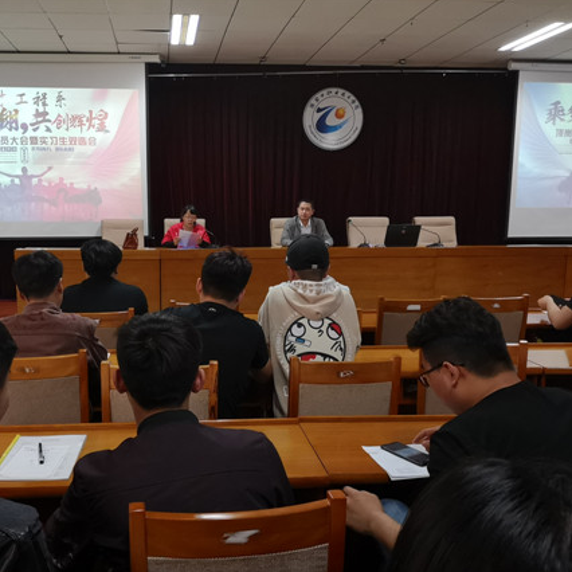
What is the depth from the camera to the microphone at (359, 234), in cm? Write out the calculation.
Opposite edges: (351, 217), (351, 246)
Real size parallel to the image plane: about 31.6 cm
Size in the image = 246 - 217 = 29 px
Focal length: about 630 px
Distance from the camera = focal length * real size / size in the image = 630 * 31.6 / 29 = 686.5 cm
